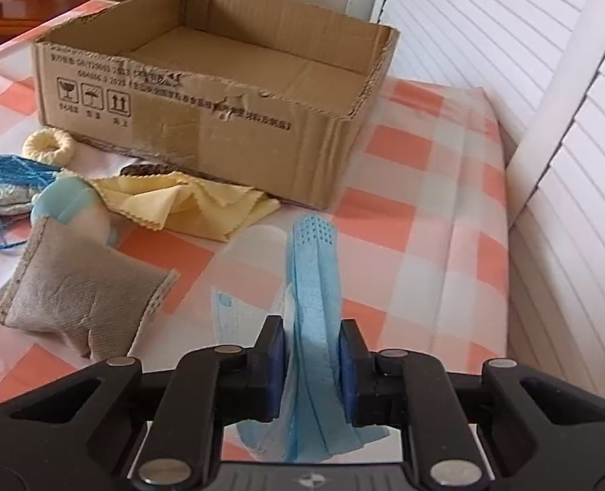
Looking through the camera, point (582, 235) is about 36 cm away.
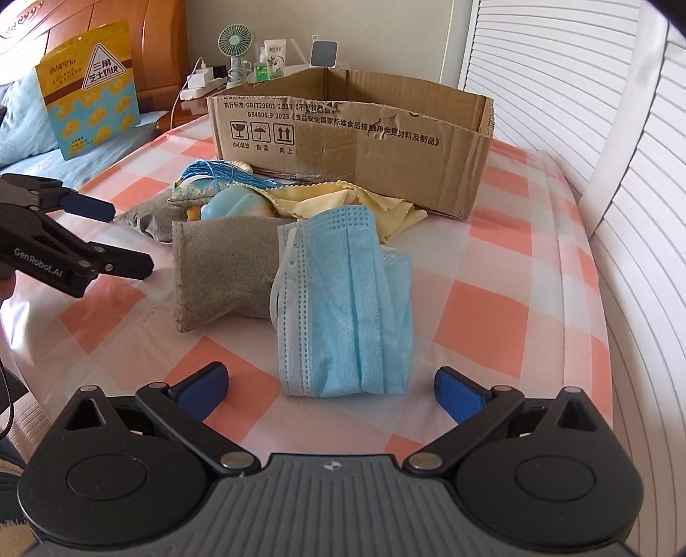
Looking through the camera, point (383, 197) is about 24 cm away.
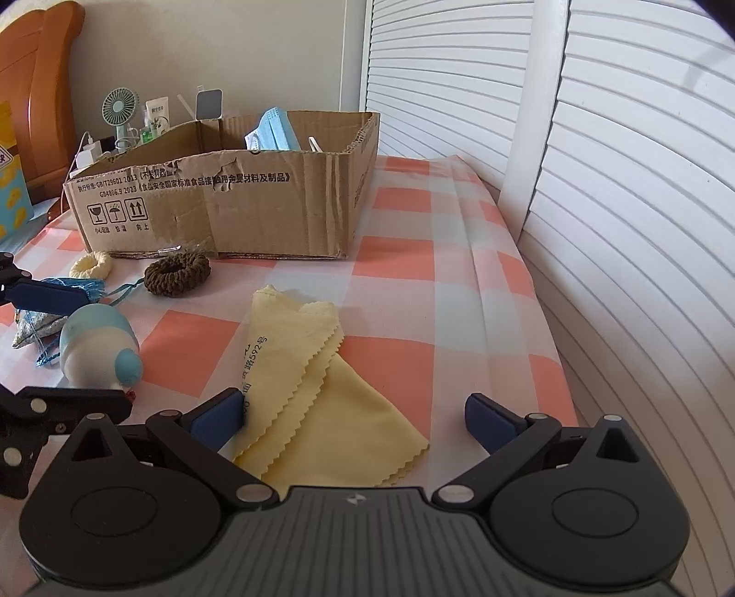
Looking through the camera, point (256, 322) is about 18 cm away.
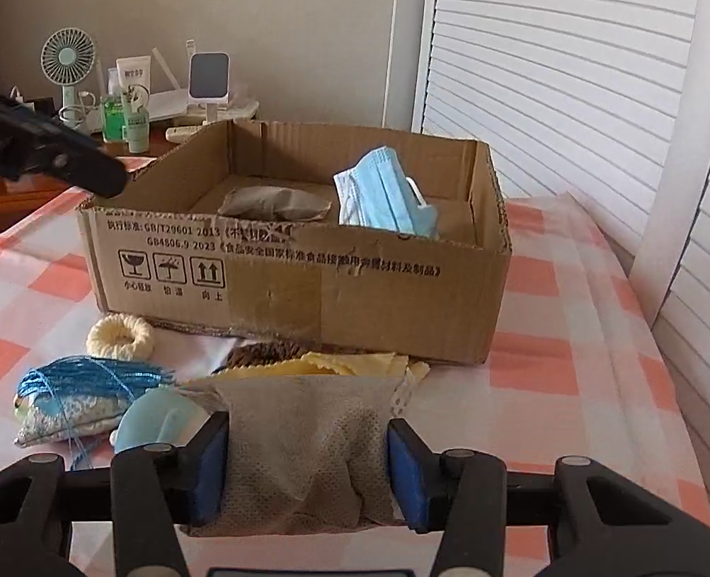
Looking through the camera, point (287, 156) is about 51 cm away.
